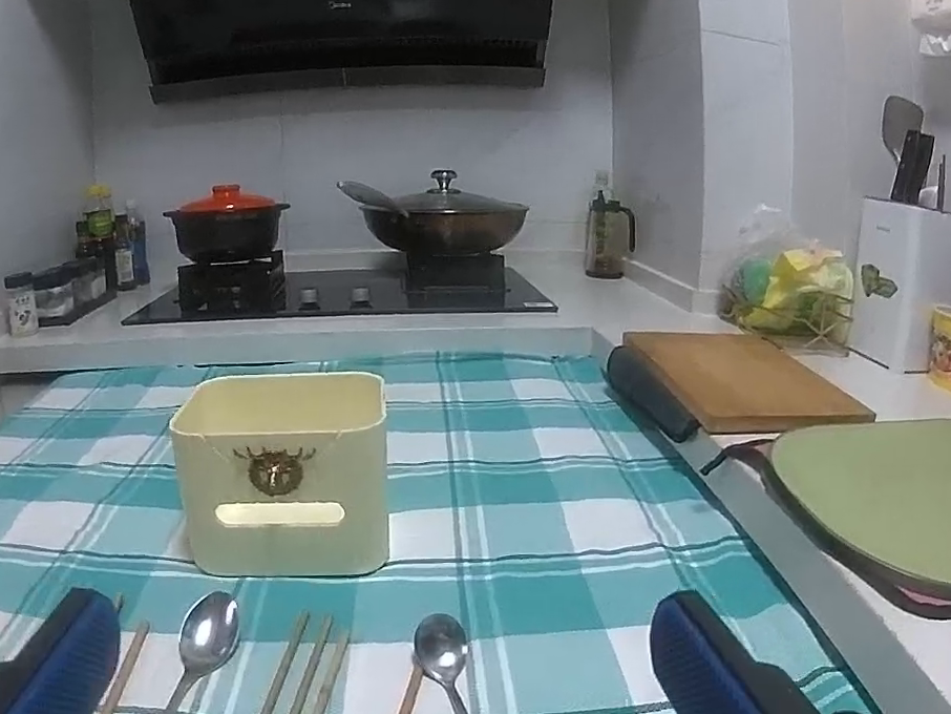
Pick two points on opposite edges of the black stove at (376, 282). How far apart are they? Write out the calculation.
True span: about 70.1 cm
Edge pixels: (171, 289), (524, 278)
Span in the image = sqrt((524 - 171)^2 + (289 - 278)^2) = 353 px
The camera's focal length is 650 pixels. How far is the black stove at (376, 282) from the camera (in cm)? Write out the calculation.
Distance = focal length * true span / span in the image = 650 * 70.1 / 353 = 129.1 cm
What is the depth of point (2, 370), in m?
0.982
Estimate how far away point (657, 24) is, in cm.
102.2
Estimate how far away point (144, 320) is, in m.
1.056
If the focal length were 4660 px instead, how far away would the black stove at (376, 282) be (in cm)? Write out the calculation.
Distance = focal length * true span / span in the image = 4660 * 70.1 / 353 = 925.4 cm
